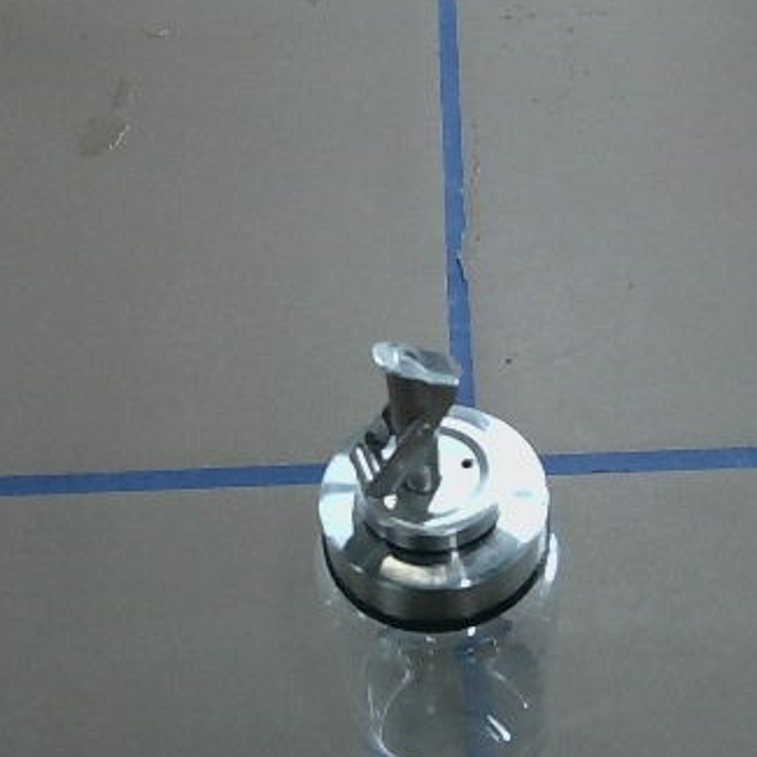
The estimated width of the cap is 5.2 centimeters.
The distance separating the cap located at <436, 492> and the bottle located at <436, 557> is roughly 1.4 centimeters.
